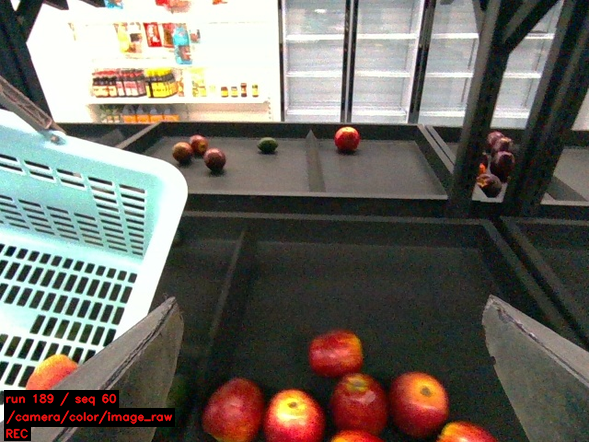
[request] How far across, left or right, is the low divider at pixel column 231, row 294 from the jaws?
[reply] 9.9 cm left
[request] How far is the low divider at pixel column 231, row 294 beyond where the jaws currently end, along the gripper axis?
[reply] 32.6 cm
